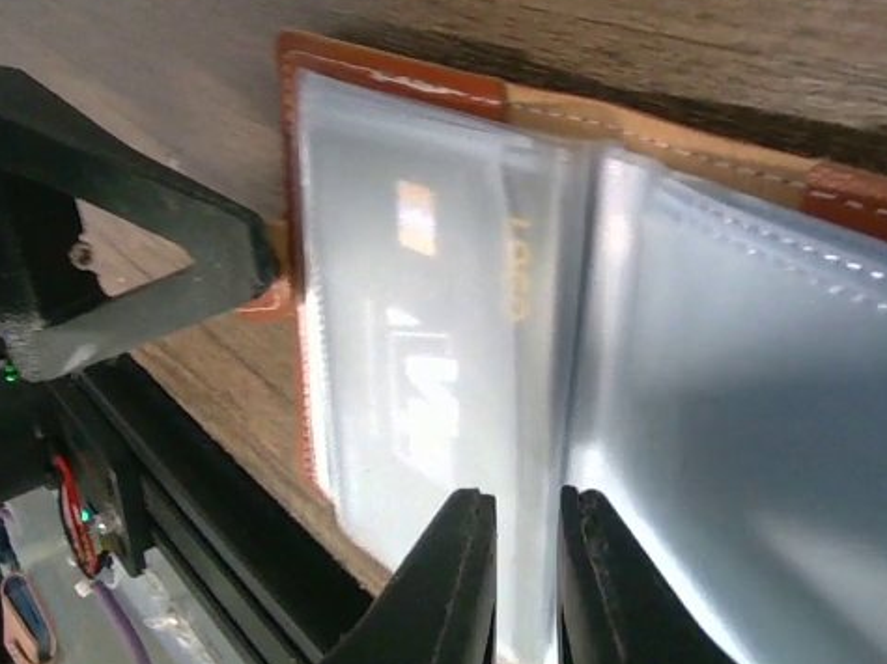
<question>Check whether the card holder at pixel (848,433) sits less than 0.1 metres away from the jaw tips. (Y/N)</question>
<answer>Y</answer>
